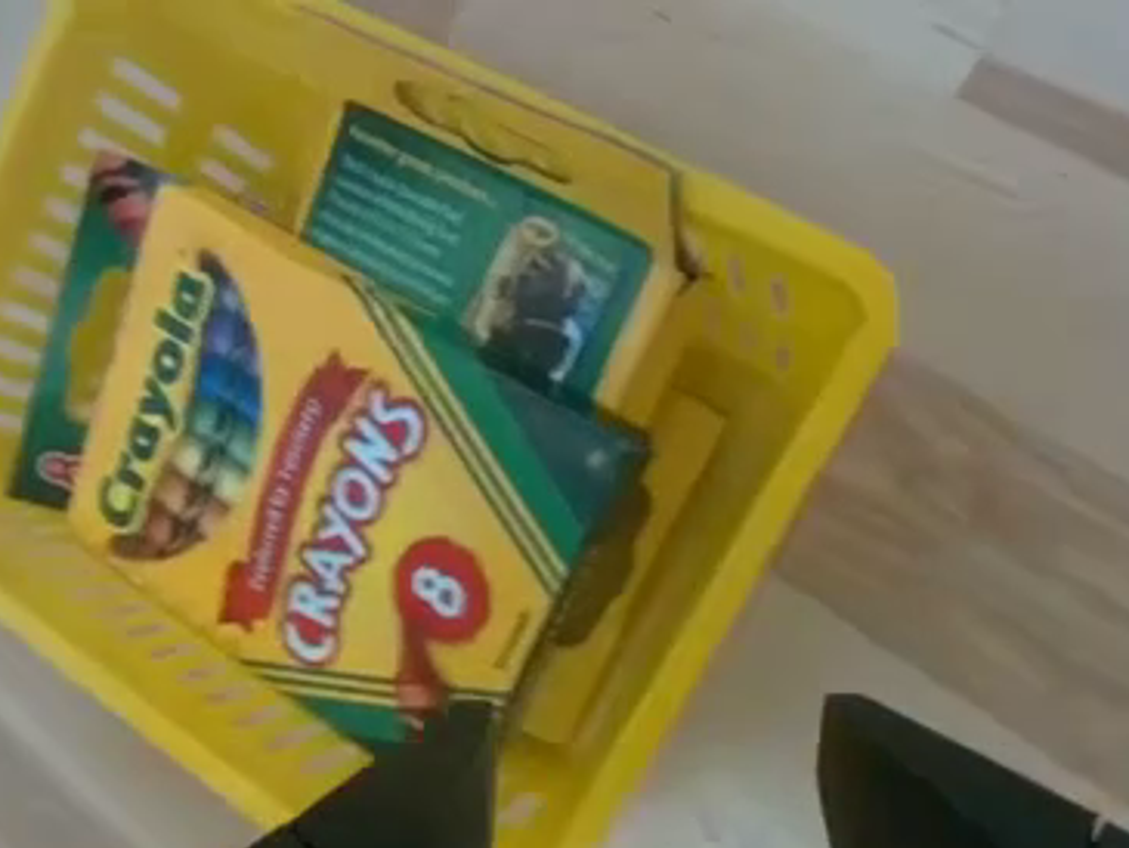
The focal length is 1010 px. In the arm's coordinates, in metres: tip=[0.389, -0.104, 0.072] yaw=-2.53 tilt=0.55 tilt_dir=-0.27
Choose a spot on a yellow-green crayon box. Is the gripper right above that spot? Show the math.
Yellow-green crayon box: at (329, 499)
Going straight down, the gripper lands at: (796, 694)
Offset right in the image ≈ -0.071 m
Offset up in the image ≈ 0.034 m
Image right, in the arm's axes = (cos(yaw), sin(yaw)) = (cos(-2.53), sin(-2.53)) = (-0.819, -0.574)
Image up, in the arm's axes = (-sin(yaw), cos(yaw)) = (0.574, -0.819)
Move = offset right * image right + offset up * image up = -0.071 * (-0.819, -0.574) + 0.034 * (0.574, -0.819) = (0.078, 0.013) m
Target = tip + move = (0.389, -0.104) + (0.078, 0.013) = (0.467, -0.091) m
Length of the move = sqrt(0.078^2 + 0.013^2) = 0.079 m
Lined up (within 0.02 m)? 0.079 >= 0.02, so no
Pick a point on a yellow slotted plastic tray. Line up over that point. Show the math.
Yellow slotted plastic tray: at (734, 369)
Going straight down, the gripper lands at: (796, 694)
Offset right in the image ≈ -0.009 m
Offset up in the image ≈ 0.059 m
Image right, in the arm's axes = (cos(yaw), sin(yaw)) = (cos(-2.53), sin(-2.53)) = (-0.819, -0.574)
Image up, in the arm's axes = (-sin(yaw), cos(yaw)) = (0.574, -0.819)
Move = offset right * image right + offset up * image up = -0.009 * (-0.819, -0.574) + 0.059 * (0.574, -0.819) = (0.041, -0.043) m
Target = tip + move = (0.389, -0.104) + (0.041, -0.043) = (0.430, -0.147) m
Length of the move = sqrt(0.041^2 + (-0.043)^2) = 0.059 m
Already lined up (within 0.02 m)? 0.059 >= 0.02, so no
